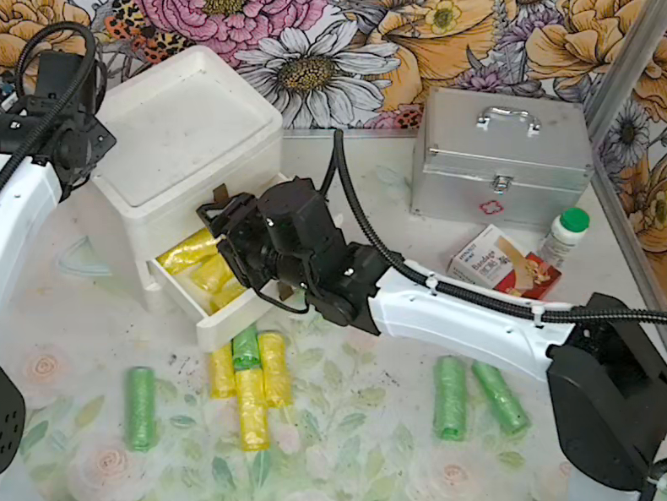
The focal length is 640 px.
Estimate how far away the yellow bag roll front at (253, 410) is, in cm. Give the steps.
Opposite edges: (250, 368), (256, 452)
Real size: about 10.9 cm
Apparent size = sqrt((256 - 250)^2 + (452 - 368)^2) = 84 px
Depth = focal length * real size / apparent size = 640 * 10.9 / 84 = 83.0 cm
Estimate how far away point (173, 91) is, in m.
0.960
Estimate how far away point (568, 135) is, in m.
1.030
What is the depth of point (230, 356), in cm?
92.4
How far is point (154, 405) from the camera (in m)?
0.893
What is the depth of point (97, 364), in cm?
93.8
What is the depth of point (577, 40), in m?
1.121
